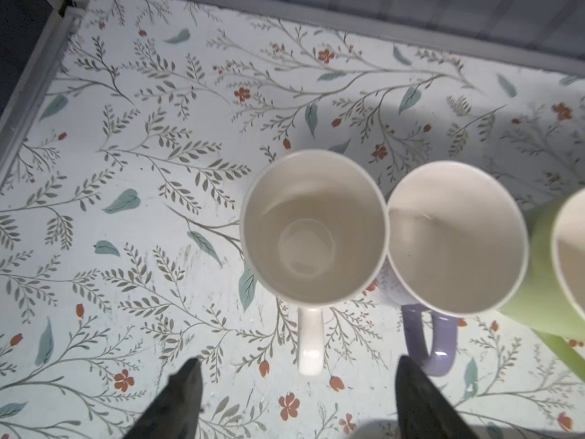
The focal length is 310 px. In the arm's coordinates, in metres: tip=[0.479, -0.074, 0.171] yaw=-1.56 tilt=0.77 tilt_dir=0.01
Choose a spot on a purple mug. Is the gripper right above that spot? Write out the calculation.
Purple mug: pixel (458, 205)
Spot straight below the gripper: (295, 346)
Error right in the image: about 0.122 m
Error up in the image: about 0.084 m
Image right, in the arm's axes = (cos(yaw), sin(yaw)) = (cos(-1.56), sin(-1.56)) = (0.011, -1.000)
Image up, in the arm's axes = (-sin(yaw), cos(yaw)) = (1.000, 0.011)
Move = error right * image right + error up * image up = 0.122 * (0.011, -1.000) + 0.084 * (1.000, 0.011) = (0.085, -0.121) m
Goal = tip + move = (0.479, -0.074) + (0.085, -0.121) = (0.564, -0.195) m
Length of the move = sqrt(0.085^2 + (-0.121)^2) = 0.148 m
Lined up (within 0.02 m)? 0.148 >= 0.02, so no
